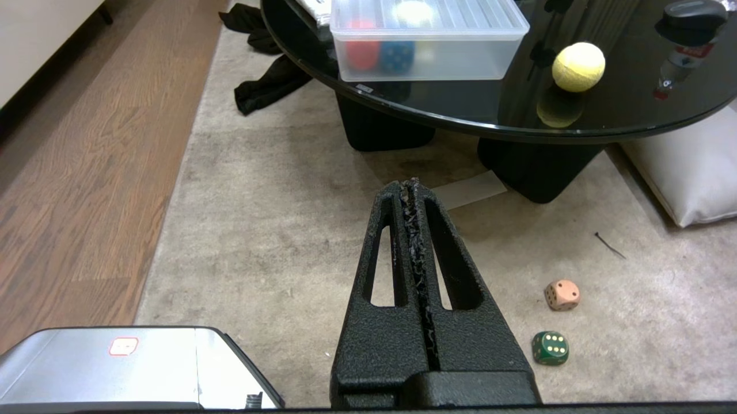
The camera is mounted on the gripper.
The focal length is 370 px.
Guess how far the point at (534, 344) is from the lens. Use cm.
about 68.0 centimeters

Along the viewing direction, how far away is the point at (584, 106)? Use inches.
about 19.5 inches

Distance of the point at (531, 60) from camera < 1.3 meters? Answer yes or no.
yes

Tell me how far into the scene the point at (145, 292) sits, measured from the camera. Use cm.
about 76.1 centimeters

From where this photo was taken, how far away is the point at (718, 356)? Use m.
about 0.693 meters

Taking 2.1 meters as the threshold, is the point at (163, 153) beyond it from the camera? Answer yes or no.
no

